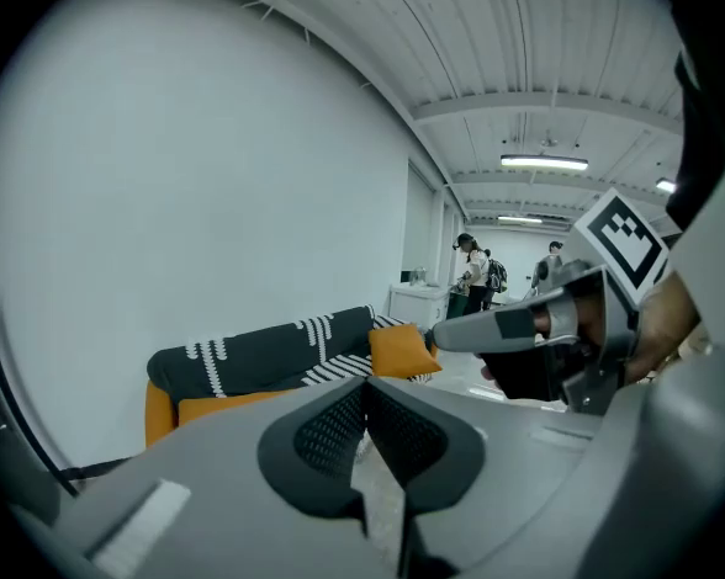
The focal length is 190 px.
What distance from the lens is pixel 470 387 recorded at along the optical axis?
4.928 feet

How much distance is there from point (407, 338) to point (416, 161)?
2.483 meters

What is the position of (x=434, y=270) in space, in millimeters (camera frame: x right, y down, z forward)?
(1438, -386, 3547)

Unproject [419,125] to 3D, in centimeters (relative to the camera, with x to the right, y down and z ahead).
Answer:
(63.7, -190.2, 167.4)

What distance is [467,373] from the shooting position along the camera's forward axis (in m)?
1.723

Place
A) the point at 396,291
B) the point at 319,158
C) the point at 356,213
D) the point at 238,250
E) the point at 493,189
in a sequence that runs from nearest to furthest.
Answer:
1. the point at 238,250
2. the point at 319,158
3. the point at 356,213
4. the point at 396,291
5. the point at 493,189

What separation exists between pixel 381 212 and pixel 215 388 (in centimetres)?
180.4

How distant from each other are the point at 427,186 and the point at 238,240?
11.030 ft

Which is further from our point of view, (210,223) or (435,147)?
(435,147)

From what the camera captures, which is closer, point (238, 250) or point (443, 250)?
point (238, 250)

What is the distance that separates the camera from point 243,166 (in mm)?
745

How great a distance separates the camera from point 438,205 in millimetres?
3380

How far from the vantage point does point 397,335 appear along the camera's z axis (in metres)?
1.271

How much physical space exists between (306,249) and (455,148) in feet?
9.563

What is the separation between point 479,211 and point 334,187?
4909 mm

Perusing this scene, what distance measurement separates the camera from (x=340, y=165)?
1229 mm

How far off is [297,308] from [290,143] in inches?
39.80

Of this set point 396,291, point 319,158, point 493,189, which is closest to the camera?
point 319,158

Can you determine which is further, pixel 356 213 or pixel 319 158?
pixel 356 213

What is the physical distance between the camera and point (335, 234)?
1310mm

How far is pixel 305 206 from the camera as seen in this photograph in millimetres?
1076

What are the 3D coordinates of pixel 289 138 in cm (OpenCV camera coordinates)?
(-43.7, -88.5, 88.3)

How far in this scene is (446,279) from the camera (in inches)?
168.70
